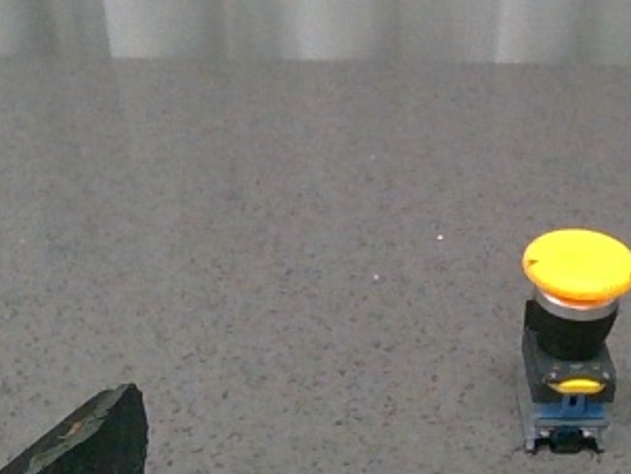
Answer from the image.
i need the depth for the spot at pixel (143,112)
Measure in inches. 23.8
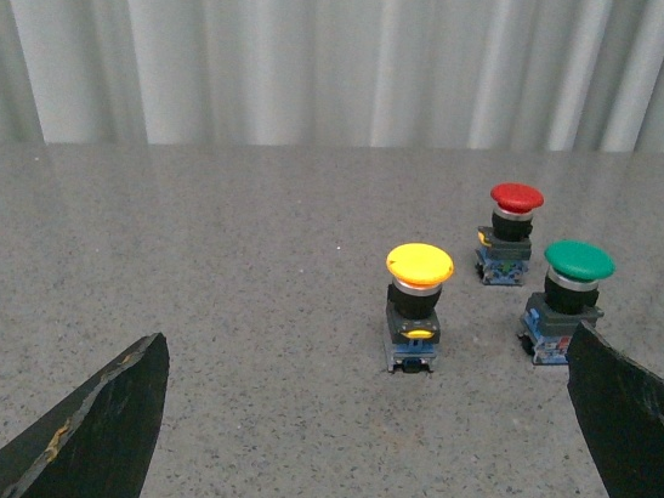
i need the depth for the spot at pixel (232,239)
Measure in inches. 17.6
